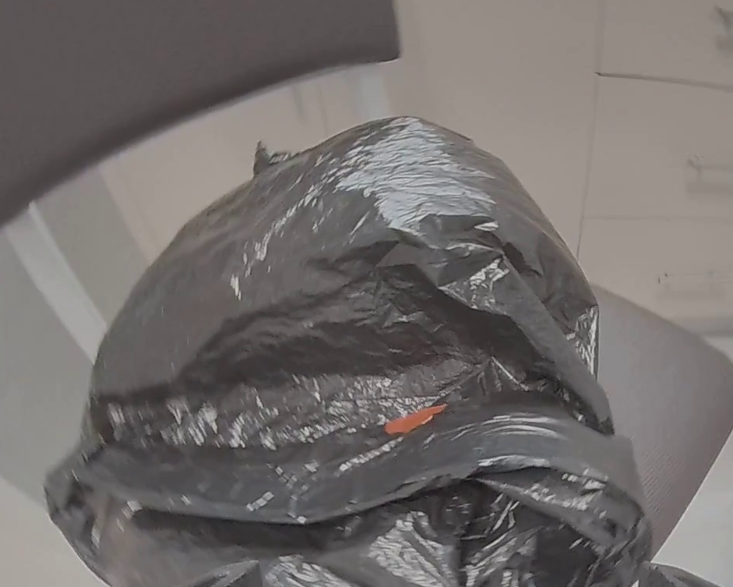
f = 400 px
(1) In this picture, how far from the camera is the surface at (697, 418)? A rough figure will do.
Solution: 179 millimeters
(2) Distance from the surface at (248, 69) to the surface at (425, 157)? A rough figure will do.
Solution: 193 millimeters
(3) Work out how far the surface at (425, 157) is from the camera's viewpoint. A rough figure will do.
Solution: 219 millimeters
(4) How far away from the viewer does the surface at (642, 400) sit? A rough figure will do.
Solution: 197 millimeters
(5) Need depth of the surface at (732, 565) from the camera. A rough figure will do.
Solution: 363 millimeters
